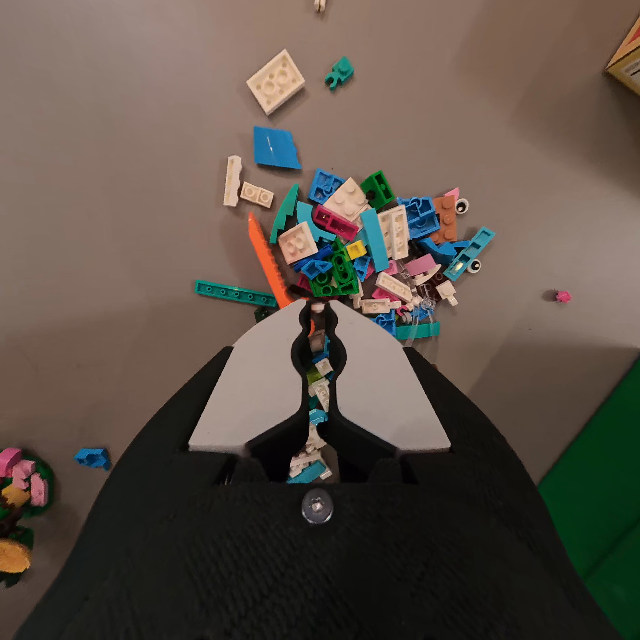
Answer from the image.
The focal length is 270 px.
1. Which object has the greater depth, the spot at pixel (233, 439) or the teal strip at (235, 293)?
The teal strip at (235, 293).
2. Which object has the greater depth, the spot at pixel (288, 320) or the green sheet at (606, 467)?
The green sheet at (606, 467).
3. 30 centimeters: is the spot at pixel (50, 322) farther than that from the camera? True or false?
False.
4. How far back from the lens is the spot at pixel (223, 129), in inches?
5.5 inches.
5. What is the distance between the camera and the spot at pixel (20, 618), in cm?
21.2 centimeters.
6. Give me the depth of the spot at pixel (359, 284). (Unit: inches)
6.0 inches.
